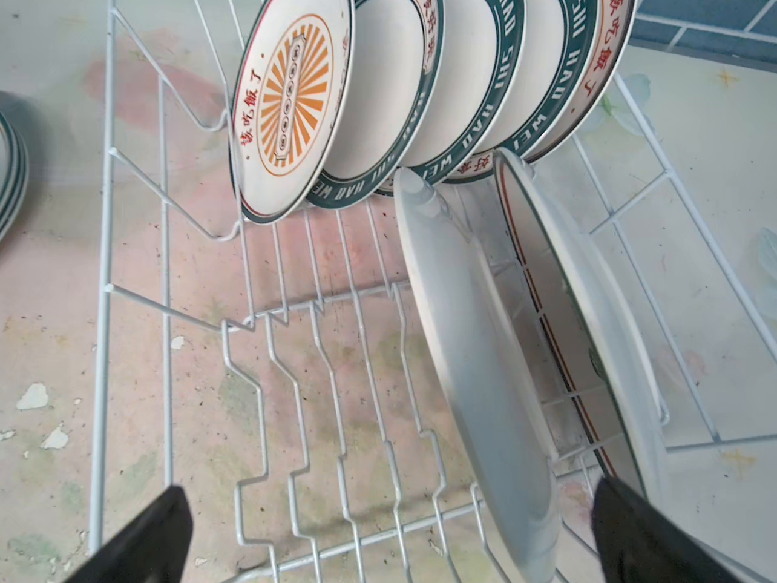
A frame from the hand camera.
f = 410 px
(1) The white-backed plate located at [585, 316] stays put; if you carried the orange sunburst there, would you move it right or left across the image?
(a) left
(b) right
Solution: (b) right
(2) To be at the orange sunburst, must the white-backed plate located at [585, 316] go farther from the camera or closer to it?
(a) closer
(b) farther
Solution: (b) farther
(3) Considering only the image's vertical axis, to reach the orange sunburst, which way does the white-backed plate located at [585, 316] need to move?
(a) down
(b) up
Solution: (b) up
